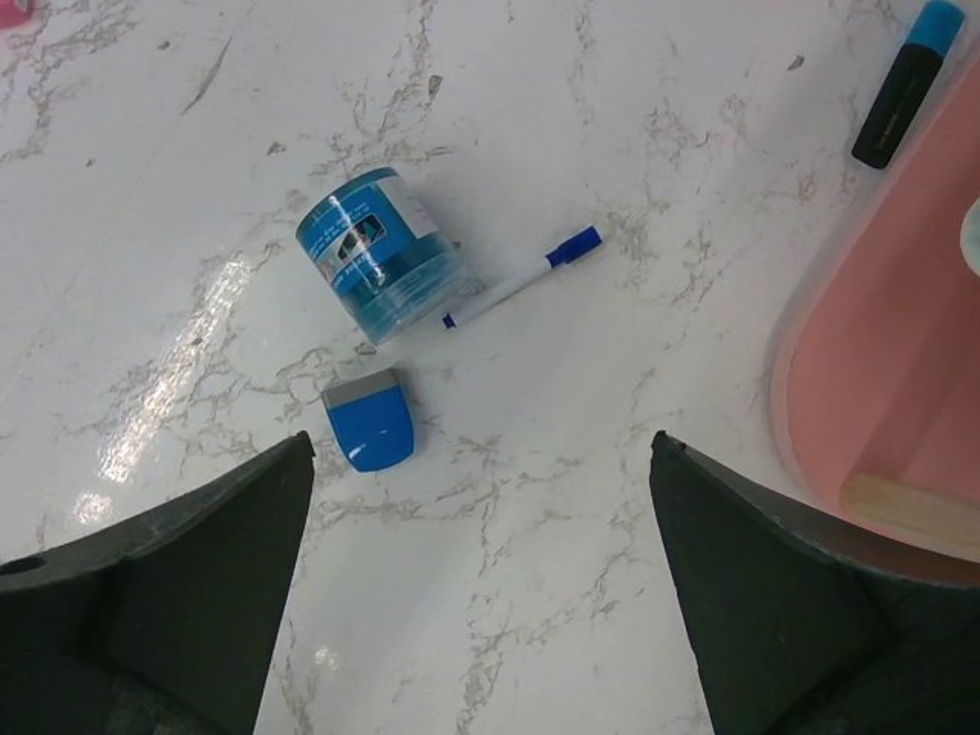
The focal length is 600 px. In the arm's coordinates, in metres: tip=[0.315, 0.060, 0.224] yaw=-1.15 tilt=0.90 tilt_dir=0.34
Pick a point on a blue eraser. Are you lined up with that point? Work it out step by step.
Blue eraser: at (369, 414)
Where the gripper would land if lowered straight down: (446, 415)
Error right in the image ≈ -0.043 m
Error up in the image ≈ 0.002 m
Image right, in the arm's axes = (cos(yaw), sin(yaw)) = (cos(-1.15), sin(-1.15)) = (0.408, -0.913)
Image up, in the arm's axes = (-sin(yaw), cos(yaw)) = (0.913, 0.408)
Move = error right * image right + error up * image up = -0.043 * (0.408, -0.913) + 0.002 * (0.913, 0.408) = (-0.016, 0.040) m
Target = tip + move = (0.315, 0.060) + (-0.016, 0.040) = (0.299, 0.100) m
Length of the move = sqrt((-0.016)^2 + 0.040^2) = 0.043 m
Lined up (within 0.02 m)? 0.043 >= 0.02, so no
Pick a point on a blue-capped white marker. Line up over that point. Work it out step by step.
Blue-capped white marker: at (587, 241)
Where the gripper would land if lowered straight down: (446, 415)
Error right in the image ≈ 0.083 m
Error up in the image ≈ 0.102 m
Image right, in the arm's axes = (cos(yaw), sin(yaw)) = (cos(-1.15), sin(-1.15)) = (0.408, -0.913)
Image up, in the arm's axes = (-sin(yaw), cos(yaw)) = (0.913, 0.408)
Move = error right * image right + error up * image up = 0.083 * (0.408, -0.913) + 0.102 * (0.913, 0.408) = (0.127, -0.034) m
Target = tip + move = (0.315, 0.060) + (0.127, -0.034) = (0.442, 0.026) m
Length of the move = sqrt(0.127^2 + (-0.034)^2) = 0.131 m
Lined up already (within 0.02 m)? 0.131 >= 0.02, so no
